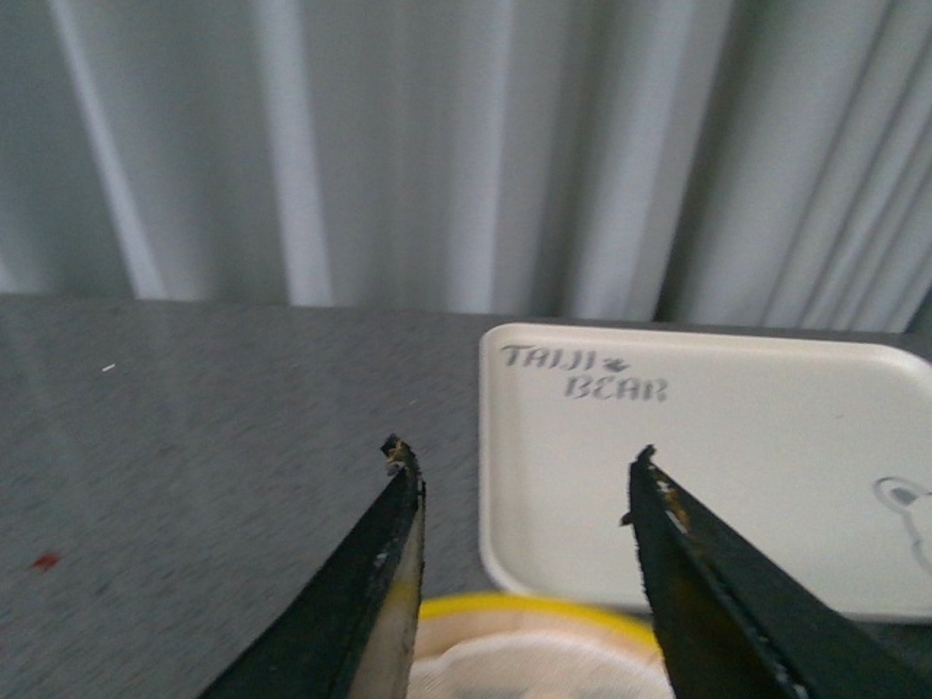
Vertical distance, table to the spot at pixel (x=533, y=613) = 64 mm
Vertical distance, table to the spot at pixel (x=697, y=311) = 19 mm
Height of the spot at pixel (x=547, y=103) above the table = 198 mm
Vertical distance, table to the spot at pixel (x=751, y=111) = 202 mm
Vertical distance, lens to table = 256 mm
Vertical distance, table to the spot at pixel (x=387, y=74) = 211 mm
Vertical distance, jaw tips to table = 186 mm
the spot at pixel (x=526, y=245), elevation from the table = 80 mm
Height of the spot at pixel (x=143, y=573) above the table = 0 mm
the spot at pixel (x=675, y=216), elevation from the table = 115 mm
